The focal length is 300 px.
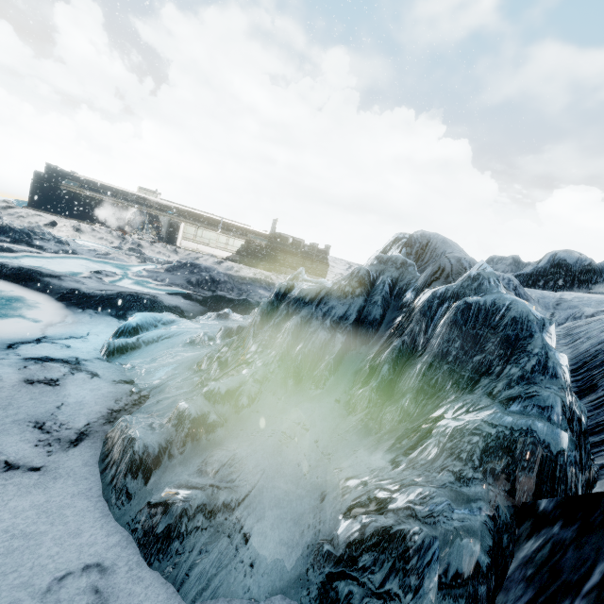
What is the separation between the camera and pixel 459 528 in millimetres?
2447

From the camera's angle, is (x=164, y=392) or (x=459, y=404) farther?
(x=164, y=392)

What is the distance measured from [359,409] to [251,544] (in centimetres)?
197

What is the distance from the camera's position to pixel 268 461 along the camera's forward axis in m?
3.80

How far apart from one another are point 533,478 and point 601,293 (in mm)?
15433

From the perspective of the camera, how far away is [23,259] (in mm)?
15570

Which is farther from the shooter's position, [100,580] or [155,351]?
[155,351]

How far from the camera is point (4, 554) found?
3.09 metres

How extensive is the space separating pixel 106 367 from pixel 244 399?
423 centimetres

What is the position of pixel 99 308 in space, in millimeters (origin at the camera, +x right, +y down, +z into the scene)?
(-7059, 214, 10531)

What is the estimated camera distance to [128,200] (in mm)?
37812

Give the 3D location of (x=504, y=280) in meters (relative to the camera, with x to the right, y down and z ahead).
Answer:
(5.63, -0.59, 8.40)

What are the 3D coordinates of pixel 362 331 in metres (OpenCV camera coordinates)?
(1.06, 0.52, 5.25)

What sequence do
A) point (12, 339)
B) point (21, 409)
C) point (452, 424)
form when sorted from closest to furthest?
1. point (452, 424)
2. point (21, 409)
3. point (12, 339)

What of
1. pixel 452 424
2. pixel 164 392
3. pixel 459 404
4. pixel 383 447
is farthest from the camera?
pixel 164 392

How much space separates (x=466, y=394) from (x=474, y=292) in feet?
4.85

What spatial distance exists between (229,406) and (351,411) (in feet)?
5.90

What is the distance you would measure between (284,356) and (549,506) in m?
3.57

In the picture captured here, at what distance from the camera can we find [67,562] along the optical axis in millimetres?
3150

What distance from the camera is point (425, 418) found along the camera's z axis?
350 cm

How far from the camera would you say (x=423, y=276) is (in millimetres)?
5812

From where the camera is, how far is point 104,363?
702cm
